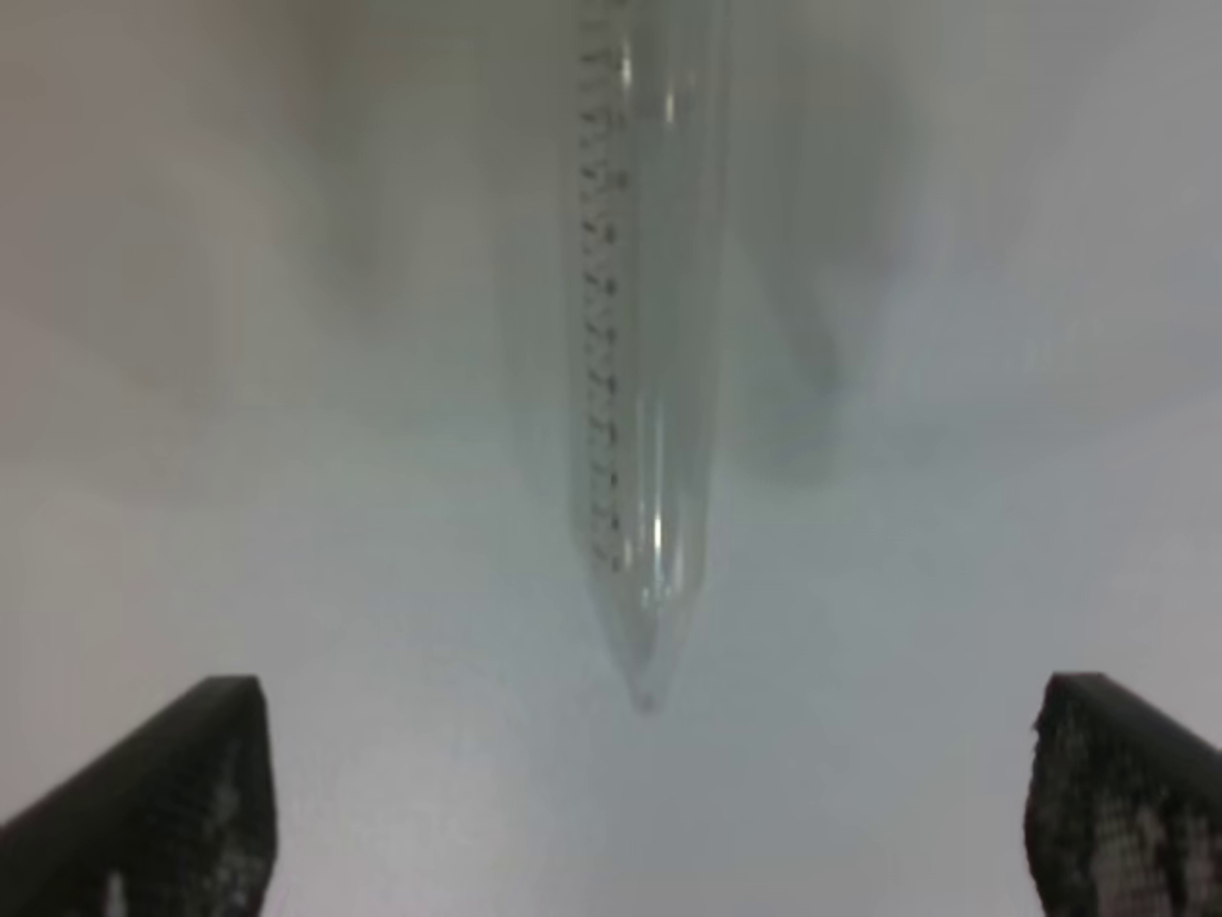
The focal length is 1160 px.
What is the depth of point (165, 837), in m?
0.094
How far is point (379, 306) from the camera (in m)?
0.153
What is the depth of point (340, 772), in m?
0.179
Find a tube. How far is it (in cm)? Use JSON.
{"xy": [650, 381], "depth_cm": 15.8}
